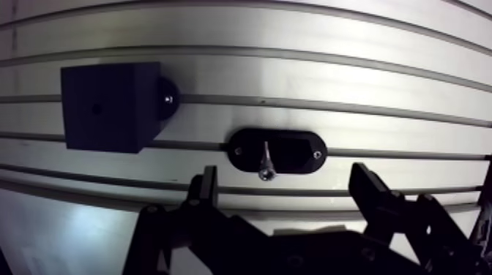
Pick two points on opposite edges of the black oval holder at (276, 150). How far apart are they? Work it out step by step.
Actual span ≈ 10.6 cm
Edges: (225, 148), (327, 153)
Span in pixels = √((327 - 225)² + (153 - 148)²) = 102 px
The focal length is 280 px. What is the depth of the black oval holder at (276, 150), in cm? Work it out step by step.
Distance = focal length · actual span / span in pixels = 280 · 10.6 / 102 = 29.1 cm
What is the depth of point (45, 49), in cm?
26.5
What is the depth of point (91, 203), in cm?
31.2
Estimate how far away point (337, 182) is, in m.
0.30
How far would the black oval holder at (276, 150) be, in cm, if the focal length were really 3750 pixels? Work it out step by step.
Distance = focal length · actual span / span in pixels = 3750 · 10.6 / 102 = 389.7 cm
